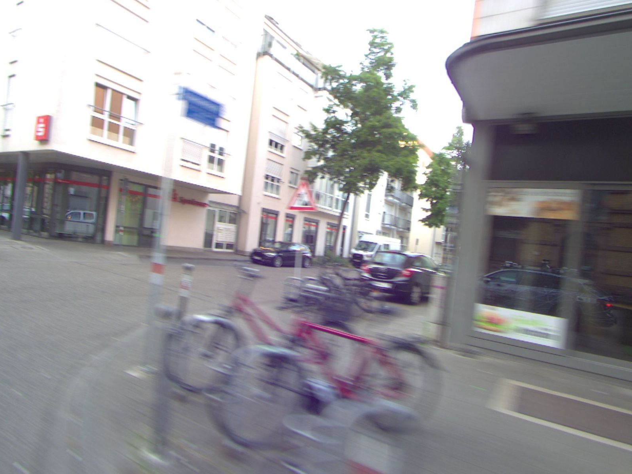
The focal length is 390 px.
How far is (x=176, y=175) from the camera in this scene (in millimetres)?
17206

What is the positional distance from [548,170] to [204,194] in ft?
61.7

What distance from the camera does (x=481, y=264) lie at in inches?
233

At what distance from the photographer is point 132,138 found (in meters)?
16.5

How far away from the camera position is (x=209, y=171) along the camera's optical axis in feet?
61.9

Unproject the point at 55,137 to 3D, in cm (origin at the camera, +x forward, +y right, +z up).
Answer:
(1299, -876, 320)

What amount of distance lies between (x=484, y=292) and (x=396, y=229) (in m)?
36.9

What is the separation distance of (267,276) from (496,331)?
11.0 meters

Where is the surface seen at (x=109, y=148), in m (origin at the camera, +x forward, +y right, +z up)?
(14.56, -7.75, 3.19)

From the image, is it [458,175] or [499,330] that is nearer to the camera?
[499,330]

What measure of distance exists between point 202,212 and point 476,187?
59.1 ft

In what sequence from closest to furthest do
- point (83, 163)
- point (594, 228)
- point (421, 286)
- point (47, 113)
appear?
point (594, 228)
point (421, 286)
point (47, 113)
point (83, 163)

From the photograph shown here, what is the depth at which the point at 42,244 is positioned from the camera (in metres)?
14.6

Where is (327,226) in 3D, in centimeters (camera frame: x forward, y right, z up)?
(3253, 91, 86)

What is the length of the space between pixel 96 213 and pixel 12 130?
4091 millimetres

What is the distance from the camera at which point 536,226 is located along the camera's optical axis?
6.05 meters

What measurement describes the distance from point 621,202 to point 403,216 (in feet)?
123

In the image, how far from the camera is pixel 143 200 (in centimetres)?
1868

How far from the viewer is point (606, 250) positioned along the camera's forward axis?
9261 mm

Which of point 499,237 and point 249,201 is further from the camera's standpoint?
point 249,201

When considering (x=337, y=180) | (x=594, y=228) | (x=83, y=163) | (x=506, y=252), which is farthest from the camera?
(x=337, y=180)

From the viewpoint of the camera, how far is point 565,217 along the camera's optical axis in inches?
214

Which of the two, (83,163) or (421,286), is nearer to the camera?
(421,286)
